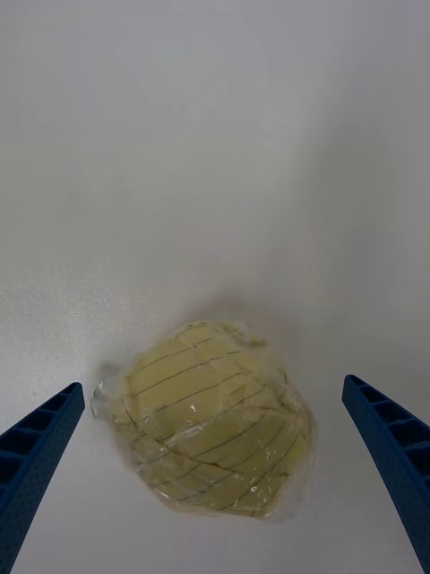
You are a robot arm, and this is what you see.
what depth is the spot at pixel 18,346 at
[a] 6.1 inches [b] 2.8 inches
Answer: [a] 6.1 inches
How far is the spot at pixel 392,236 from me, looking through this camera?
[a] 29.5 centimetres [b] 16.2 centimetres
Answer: [b] 16.2 centimetres
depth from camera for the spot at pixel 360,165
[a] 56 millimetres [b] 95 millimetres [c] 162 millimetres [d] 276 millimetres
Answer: [c] 162 millimetres
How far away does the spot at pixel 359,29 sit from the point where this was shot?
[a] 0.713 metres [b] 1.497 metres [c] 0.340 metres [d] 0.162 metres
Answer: [d] 0.162 metres
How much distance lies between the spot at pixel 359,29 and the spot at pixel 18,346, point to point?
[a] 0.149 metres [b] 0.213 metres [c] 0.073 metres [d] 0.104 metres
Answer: [b] 0.213 metres
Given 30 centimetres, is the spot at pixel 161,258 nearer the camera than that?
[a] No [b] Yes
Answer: [b] Yes
